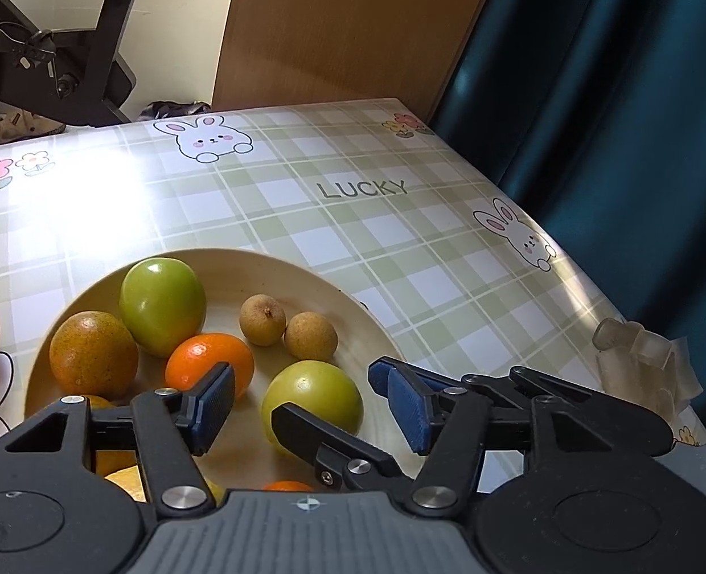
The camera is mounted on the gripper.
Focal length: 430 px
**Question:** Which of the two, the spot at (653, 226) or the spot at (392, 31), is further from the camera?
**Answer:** For the spot at (653, 226) versus the spot at (392, 31), the deeper object is the spot at (392, 31).

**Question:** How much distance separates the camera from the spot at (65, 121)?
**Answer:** From the lens, the spot at (65, 121) is about 77.6 cm away.

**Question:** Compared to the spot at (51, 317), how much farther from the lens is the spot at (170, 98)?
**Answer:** Subtracting the depth of the spot at (51, 317) from that of the spot at (170, 98) gives 85.4 cm.

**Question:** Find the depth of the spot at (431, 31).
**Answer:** The picture puts the spot at (431, 31) at a depth of 47.5 cm.

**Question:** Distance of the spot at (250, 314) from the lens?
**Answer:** From the lens, the spot at (250, 314) is about 21.4 cm away.

